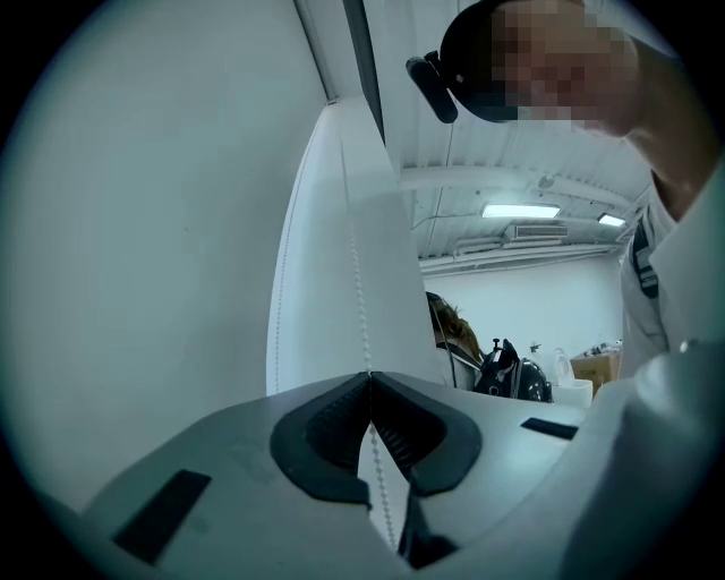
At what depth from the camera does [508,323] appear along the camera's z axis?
2301mm

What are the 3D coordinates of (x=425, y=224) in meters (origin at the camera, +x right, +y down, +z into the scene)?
(0.825, -0.912, 2.213)

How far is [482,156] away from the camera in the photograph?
124.6 cm

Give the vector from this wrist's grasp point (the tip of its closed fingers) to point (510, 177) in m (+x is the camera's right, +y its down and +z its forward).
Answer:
(1.543, -1.273, 1.197)

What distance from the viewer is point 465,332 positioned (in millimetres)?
609

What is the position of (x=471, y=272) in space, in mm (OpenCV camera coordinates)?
(1883, -325, 2753)

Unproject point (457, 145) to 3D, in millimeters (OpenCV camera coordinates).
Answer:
(839, -1336, 1182)

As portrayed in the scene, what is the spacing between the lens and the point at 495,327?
2.309 meters

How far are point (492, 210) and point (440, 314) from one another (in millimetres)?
1704

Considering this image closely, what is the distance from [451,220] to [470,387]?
2.258 meters

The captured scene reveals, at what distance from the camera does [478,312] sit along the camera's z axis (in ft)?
8.081

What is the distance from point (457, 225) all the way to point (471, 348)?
220.5cm

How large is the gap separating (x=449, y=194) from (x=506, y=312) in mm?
2132

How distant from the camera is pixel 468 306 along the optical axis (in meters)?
2.530

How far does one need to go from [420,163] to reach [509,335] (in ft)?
9.012

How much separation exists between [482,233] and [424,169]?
161.8cm

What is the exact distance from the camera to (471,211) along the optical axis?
6.366ft

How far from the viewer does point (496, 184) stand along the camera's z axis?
1.359 m

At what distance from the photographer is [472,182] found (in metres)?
1.365
